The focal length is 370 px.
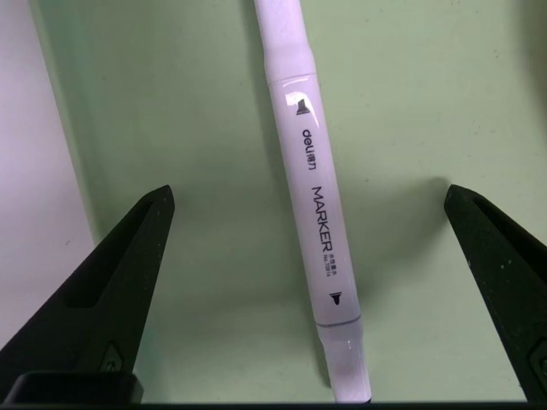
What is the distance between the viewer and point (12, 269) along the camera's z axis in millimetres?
142

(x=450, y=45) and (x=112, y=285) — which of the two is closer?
(x=112, y=285)

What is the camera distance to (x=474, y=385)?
140mm

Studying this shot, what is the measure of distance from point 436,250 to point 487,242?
0.121 ft

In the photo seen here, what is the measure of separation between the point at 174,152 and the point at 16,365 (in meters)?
0.082

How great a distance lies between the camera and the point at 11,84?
0.131 metres

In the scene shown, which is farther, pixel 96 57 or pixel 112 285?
pixel 96 57

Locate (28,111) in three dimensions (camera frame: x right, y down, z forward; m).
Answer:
(-0.088, -0.034, 0.132)

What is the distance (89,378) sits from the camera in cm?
6.0

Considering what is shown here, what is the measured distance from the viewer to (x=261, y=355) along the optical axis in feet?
0.465

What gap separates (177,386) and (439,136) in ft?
0.449

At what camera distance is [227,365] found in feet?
0.469

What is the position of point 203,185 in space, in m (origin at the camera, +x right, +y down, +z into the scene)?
(-0.025, -0.007, 0.132)

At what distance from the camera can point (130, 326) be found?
3.41 inches

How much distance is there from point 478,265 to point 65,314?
0.339ft

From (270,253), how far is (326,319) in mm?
30

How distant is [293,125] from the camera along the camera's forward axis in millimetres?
117

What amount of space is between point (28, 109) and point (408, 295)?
0.506 ft

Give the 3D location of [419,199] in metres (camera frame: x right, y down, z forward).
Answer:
(0.052, -0.002, 0.130)

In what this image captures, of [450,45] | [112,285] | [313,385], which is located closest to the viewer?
[112,285]

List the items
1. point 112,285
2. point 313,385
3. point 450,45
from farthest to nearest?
point 313,385, point 450,45, point 112,285

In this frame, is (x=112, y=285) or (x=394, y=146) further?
(x=394, y=146)

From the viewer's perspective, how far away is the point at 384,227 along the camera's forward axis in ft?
0.432
